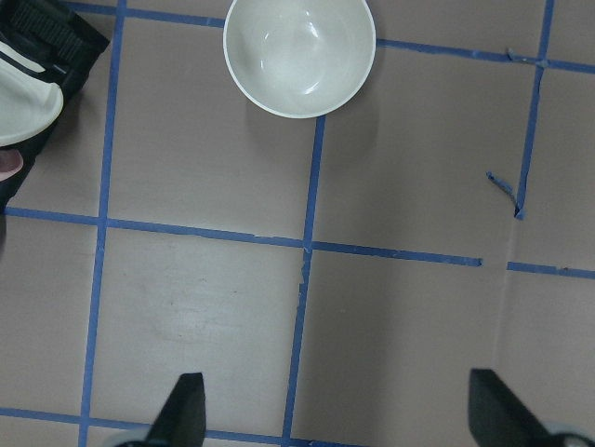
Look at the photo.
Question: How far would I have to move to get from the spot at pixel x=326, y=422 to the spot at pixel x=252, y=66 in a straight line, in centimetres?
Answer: About 41.9 cm

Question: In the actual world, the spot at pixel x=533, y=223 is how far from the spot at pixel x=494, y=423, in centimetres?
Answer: About 44.2 cm

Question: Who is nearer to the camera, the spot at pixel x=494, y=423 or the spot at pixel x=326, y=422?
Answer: The spot at pixel x=494, y=423

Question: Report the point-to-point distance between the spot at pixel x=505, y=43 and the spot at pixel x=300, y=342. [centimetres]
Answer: About 42.0 cm

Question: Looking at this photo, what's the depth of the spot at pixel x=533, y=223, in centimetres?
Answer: About 50.6 cm

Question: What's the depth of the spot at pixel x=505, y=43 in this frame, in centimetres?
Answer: About 49.4 cm

